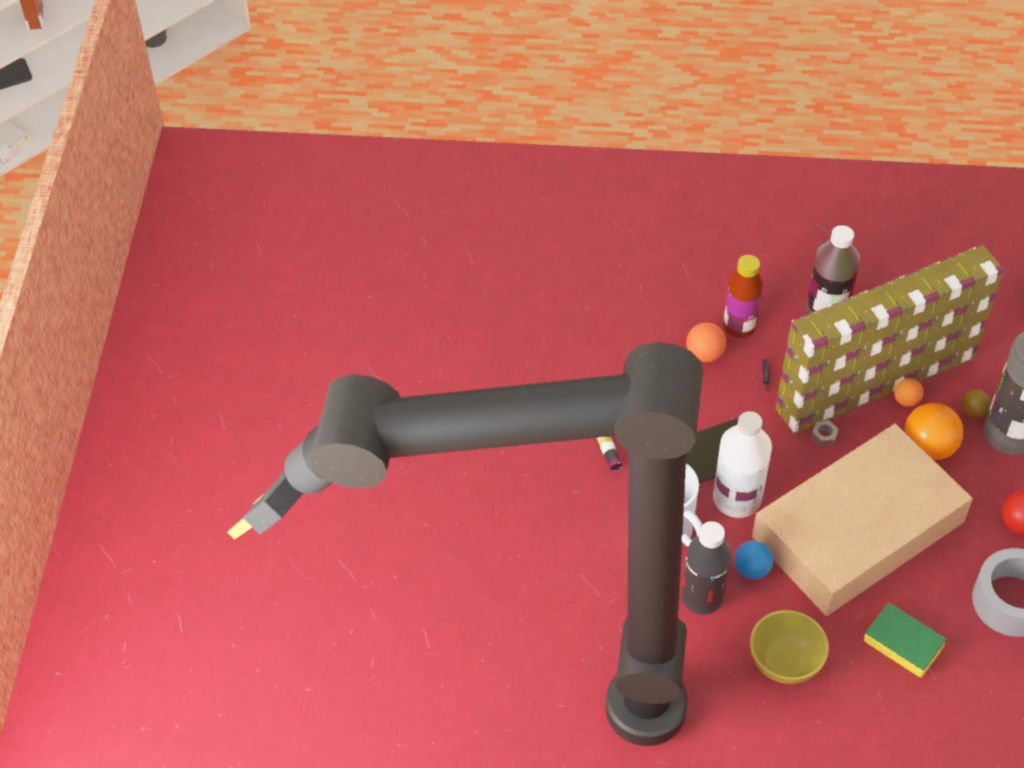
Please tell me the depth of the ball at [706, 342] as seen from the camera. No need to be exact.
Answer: 2.6 metres.
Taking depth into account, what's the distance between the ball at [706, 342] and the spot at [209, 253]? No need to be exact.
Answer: 0.8 metres.
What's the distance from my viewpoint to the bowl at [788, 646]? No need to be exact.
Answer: 2.3 metres.
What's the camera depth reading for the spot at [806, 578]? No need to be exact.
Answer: 2.3 metres.
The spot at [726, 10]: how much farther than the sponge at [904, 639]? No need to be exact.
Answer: 1.8 metres.
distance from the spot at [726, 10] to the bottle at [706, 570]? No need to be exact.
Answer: 2.2 metres.
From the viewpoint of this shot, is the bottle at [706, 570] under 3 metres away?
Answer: Yep.
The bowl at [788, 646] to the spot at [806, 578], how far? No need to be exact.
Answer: 0.1 metres.
